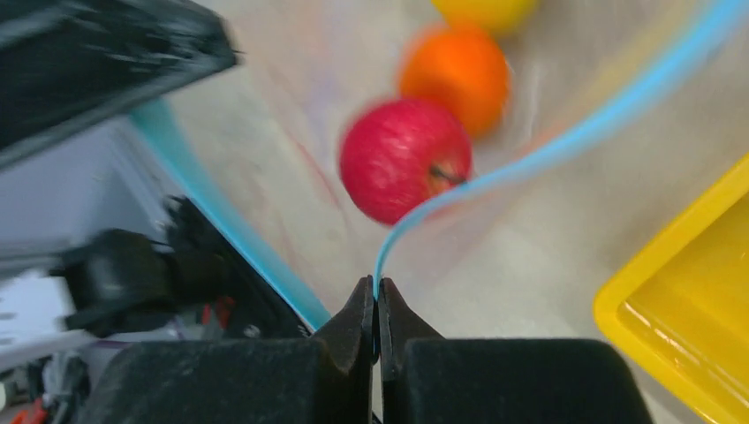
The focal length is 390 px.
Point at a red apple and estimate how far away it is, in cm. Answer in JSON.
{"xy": [406, 141], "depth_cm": 18.8}
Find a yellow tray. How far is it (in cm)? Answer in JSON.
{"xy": [672, 304], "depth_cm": 23.7}
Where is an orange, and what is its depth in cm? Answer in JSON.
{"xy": [456, 70], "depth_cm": 22.6}
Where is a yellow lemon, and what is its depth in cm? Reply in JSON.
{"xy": [500, 17], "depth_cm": 24.8}
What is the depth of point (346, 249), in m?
0.36
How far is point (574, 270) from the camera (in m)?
0.27
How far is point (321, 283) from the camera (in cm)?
37.7
